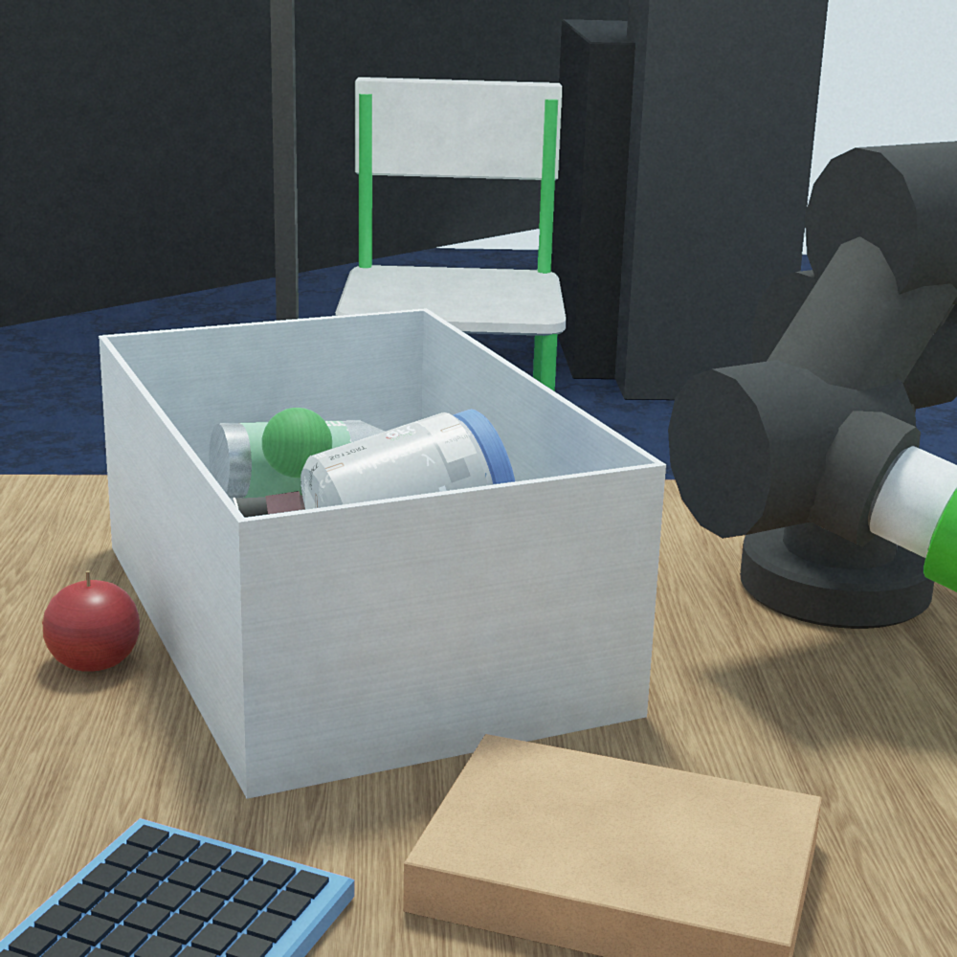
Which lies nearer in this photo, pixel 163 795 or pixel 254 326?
pixel 163 795

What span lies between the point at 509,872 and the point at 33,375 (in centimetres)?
350.5

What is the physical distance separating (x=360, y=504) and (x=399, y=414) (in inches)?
16.49

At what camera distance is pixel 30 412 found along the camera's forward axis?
3763 mm

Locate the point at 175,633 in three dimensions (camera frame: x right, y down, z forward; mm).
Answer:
(-198, 101, 1014)

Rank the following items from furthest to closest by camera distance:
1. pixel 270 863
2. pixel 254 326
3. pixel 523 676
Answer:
pixel 254 326
pixel 523 676
pixel 270 863

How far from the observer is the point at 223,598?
34.46 inches

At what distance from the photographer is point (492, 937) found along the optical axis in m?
0.772

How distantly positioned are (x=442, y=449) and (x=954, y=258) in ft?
1.137

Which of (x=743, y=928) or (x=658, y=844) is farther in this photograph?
(x=658, y=844)

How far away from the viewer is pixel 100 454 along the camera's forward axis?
3.509m

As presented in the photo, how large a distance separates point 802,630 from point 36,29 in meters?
3.750

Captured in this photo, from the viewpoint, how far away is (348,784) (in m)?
0.899

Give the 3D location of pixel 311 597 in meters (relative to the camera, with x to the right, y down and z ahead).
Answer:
(-0.092, 0.066, 0.855)

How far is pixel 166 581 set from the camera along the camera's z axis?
102.0cm

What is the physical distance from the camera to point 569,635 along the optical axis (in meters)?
0.935

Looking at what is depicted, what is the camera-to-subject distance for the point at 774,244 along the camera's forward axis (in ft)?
12.665
